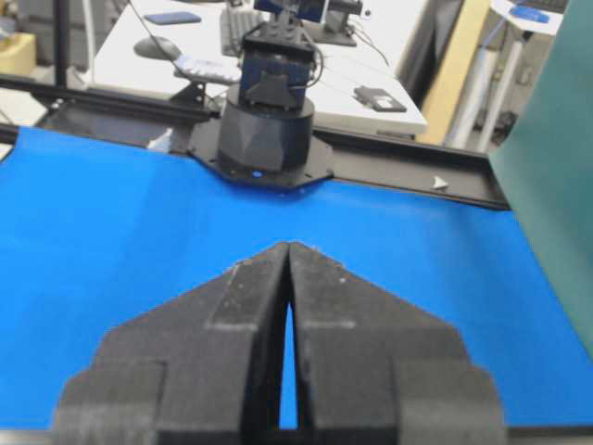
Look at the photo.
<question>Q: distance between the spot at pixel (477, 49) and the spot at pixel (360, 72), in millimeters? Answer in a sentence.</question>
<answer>Going straight from the spot at pixel (477, 49) to the spot at pixel (360, 72) covers 1157 millimeters.</answer>
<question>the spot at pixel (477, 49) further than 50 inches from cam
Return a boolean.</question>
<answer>true</answer>
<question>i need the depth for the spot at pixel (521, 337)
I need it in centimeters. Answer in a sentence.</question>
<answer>The spot at pixel (521, 337) appears at a camera distance of 59.9 centimeters.</answer>
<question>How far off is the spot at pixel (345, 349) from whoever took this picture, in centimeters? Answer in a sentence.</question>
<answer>The camera sees the spot at pixel (345, 349) at a depth of 8.6 centimeters.</answer>
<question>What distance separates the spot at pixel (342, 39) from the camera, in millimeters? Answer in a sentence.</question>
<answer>The distance from the camera to the spot at pixel (342, 39) is 1497 millimeters.</answer>
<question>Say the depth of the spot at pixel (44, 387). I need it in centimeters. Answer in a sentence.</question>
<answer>The spot at pixel (44, 387) lies at roughly 45.5 centimeters from the camera.</answer>
